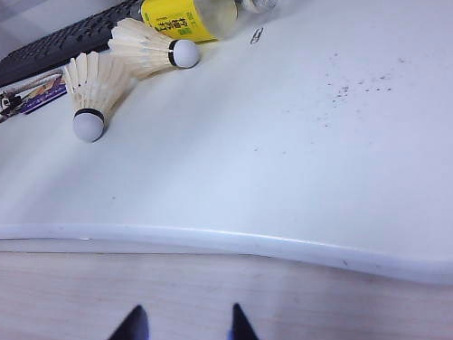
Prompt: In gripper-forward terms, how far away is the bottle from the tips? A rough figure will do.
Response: The bottle: 349 mm.

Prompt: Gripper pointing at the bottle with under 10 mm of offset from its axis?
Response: No

